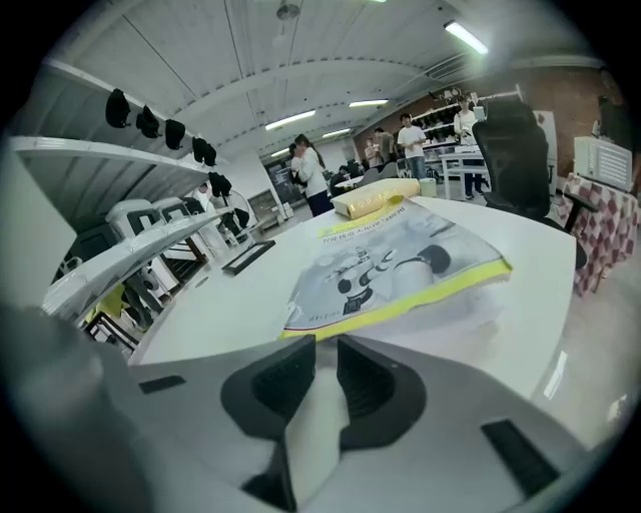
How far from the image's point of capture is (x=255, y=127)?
2786 mm

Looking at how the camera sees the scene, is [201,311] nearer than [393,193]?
Yes

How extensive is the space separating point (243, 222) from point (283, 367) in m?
1.790

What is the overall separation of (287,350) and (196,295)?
44.5cm

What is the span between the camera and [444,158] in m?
1.411

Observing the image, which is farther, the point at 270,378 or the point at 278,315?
the point at 278,315

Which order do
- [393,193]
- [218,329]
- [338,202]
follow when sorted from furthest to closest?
[338,202]
[393,193]
[218,329]

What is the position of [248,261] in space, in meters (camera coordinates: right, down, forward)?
(-0.196, 0.006, 0.378)

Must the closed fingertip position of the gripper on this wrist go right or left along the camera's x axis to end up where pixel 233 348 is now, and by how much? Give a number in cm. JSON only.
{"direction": "left", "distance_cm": 9.9}

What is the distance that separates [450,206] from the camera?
0.240 metres

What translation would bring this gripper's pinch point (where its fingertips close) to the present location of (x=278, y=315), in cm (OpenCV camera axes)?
(-4.7, 1.6, 6.9)

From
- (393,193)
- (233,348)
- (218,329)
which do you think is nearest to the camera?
(233,348)

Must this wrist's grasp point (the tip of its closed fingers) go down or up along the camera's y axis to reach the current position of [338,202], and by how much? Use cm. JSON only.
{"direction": "up", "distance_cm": 21.2}

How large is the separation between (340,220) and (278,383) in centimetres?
37.3

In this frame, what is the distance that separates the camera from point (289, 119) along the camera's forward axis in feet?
8.248

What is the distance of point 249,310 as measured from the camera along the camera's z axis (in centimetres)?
20.6

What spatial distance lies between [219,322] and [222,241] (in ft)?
6.578

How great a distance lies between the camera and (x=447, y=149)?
2378 mm

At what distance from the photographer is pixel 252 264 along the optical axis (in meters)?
0.369

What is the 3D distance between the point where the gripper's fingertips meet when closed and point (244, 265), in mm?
329

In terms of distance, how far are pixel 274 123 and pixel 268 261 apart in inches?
143.98

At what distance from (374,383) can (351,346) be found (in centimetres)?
2.5

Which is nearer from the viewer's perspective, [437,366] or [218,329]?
[437,366]

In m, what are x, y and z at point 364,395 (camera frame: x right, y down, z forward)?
(0.023, 0.075, 0.065)

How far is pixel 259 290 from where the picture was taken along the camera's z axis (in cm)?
24.3

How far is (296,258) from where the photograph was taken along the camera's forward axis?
29.6 centimetres

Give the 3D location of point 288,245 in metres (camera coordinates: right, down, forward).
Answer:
(-0.086, -0.033, 0.377)
